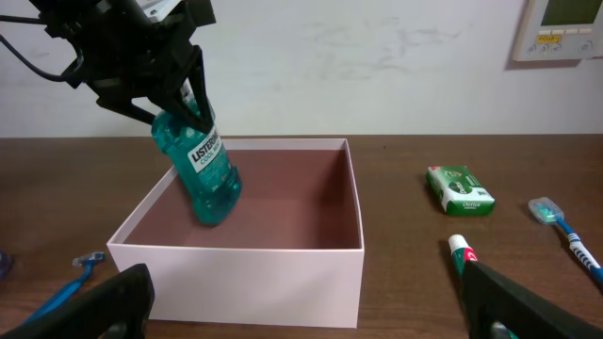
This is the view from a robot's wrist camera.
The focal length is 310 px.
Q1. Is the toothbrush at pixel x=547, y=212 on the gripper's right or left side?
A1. right

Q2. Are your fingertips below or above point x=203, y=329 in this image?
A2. above

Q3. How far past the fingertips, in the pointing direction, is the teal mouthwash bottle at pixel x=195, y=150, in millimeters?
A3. 210 millimeters

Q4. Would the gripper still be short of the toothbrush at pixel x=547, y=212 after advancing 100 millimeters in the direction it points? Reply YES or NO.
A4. YES

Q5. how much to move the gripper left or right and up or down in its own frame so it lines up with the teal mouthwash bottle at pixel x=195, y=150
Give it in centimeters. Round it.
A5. left by 10 centimeters, down by 4 centimeters

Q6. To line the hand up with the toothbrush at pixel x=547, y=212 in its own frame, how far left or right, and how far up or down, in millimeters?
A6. right by 299 millimeters, down by 129 millimeters

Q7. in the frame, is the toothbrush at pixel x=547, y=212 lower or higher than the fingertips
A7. higher

